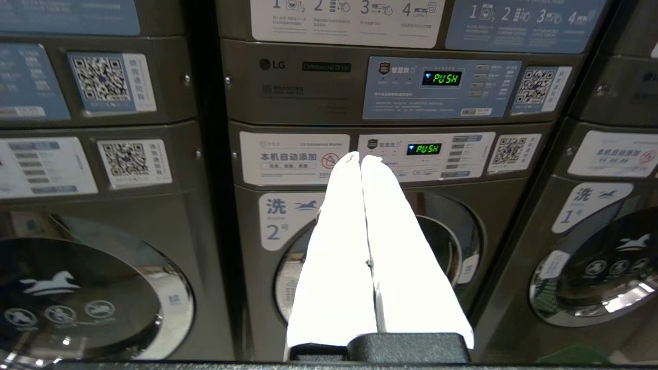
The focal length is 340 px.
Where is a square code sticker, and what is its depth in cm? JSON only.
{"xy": [135, 161], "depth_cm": 57.2}
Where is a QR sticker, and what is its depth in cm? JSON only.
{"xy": [99, 70], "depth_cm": 48.3}
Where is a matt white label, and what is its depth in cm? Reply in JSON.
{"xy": [398, 23], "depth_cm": 50.5}
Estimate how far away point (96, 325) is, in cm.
77.1
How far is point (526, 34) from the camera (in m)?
0.553
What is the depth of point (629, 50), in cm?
60.9
